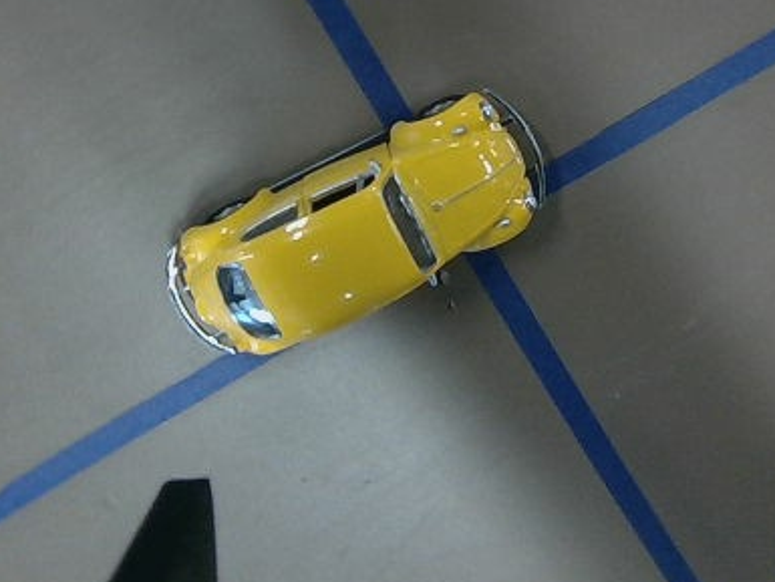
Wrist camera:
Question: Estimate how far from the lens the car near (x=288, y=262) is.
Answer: The camera is 27.6 cm from the car near (x=288, y=262).

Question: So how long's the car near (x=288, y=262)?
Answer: Best guess, 13.3 cm.

